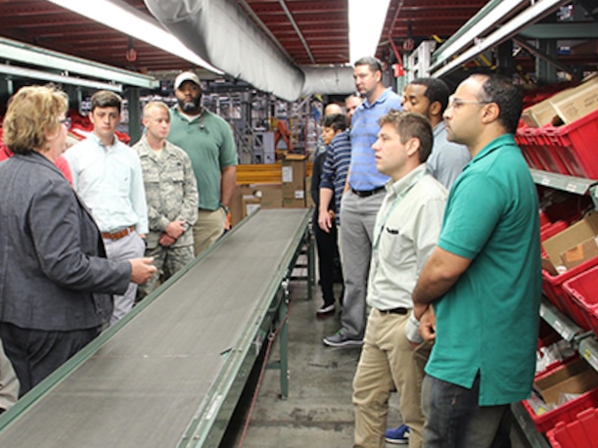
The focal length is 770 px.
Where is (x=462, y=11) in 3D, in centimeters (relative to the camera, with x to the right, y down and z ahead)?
(145, -190, 716)

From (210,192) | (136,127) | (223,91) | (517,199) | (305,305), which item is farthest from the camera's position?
(223,91)

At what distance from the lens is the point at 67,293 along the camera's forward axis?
2621 mm

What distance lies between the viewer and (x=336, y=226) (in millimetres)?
6576

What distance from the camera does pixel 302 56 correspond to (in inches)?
433

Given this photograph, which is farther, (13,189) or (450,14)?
(450,14)

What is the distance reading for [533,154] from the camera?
381 centimetres

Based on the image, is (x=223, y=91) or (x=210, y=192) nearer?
(x=210, y=192)

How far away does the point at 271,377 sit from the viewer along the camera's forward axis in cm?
505

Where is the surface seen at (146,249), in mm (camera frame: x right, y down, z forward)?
(-935, 159, 4670)

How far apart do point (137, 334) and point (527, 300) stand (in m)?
1.44

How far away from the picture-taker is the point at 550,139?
10.7ft

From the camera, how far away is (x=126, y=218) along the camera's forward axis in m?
3.97

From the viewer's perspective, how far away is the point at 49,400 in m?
2.25

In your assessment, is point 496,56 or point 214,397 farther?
point 496,56

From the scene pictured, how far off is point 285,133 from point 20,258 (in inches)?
562

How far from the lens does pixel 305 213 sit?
270 inches

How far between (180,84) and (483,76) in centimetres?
286

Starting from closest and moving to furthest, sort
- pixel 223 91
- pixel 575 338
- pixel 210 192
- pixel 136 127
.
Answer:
pixel 575 338 → pixel 210 192 → pixel 136 127 → pixel 223 91

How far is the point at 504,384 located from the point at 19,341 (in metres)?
1.63

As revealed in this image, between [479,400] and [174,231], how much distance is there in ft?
8.79

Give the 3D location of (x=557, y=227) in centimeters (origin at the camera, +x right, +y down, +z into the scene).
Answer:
(120, 2, 369)

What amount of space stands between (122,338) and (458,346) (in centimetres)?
126
